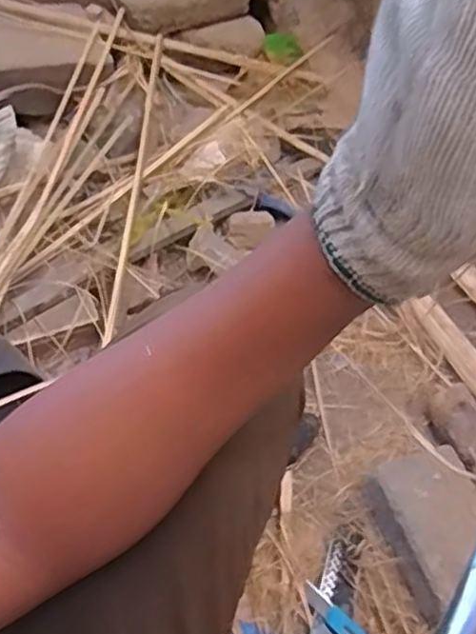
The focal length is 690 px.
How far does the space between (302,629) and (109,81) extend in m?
0.819

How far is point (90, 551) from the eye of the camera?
1.028ft

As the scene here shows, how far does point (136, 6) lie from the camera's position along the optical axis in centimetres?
114.5

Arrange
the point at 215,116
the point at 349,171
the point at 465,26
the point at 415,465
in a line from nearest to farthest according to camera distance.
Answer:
the point at 465,26, the point at 349,171, the point at 415,465, the point at 215,116

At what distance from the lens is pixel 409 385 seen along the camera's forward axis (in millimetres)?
933

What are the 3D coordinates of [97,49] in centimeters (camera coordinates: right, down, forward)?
(-21.1, -38.5, 109.1)

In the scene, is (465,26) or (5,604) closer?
(465,26)

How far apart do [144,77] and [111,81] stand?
0.169 feet

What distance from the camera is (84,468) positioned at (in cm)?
30.8

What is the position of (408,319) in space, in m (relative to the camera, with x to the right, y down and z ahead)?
(0.230, 0.009, 0.985)

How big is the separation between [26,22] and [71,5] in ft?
0.373

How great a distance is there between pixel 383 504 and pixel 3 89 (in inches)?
30.11

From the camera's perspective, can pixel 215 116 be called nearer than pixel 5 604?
No

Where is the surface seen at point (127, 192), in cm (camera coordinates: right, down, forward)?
(-15.7, -16.7, 99.8)

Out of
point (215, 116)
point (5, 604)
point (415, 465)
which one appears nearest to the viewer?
point (5, 604)

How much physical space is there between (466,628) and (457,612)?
1.1cm

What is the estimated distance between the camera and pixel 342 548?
0.786 metres

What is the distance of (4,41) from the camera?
104.2 cm

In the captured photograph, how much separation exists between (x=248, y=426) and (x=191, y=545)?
0.072 meters

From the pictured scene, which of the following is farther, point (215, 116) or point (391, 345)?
point (215, 116)

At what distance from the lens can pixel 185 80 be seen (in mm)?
1147

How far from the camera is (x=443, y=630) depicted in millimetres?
398

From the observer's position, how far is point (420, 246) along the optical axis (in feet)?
0.823
